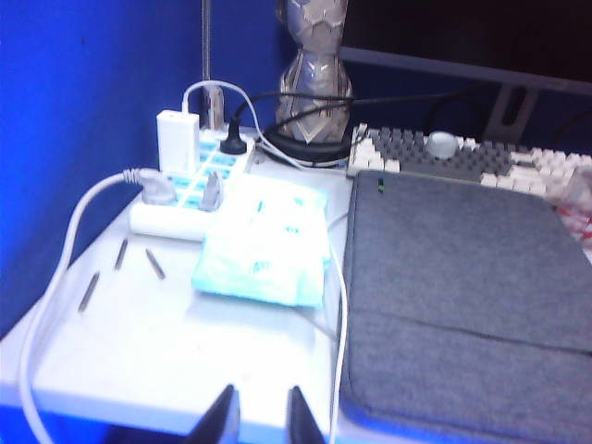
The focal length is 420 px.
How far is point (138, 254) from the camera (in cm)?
42.4
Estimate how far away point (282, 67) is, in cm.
72.6
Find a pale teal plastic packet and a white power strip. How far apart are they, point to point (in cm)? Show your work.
Pale teal plastic packet: at (263, 245), depth ≈ 38.0 cm
White power strip: at (190, 184), depth ≈ 50.0 cm
Difference in the image plane ≈ 11.9 cm
Depth difference = 50.0 - 38.0 = 12.0 cm
Distance = √(difference in the image plane² + depth difference²) = √(11.9² + 12.0²) = 16.9 cm
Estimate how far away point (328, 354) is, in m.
0.348
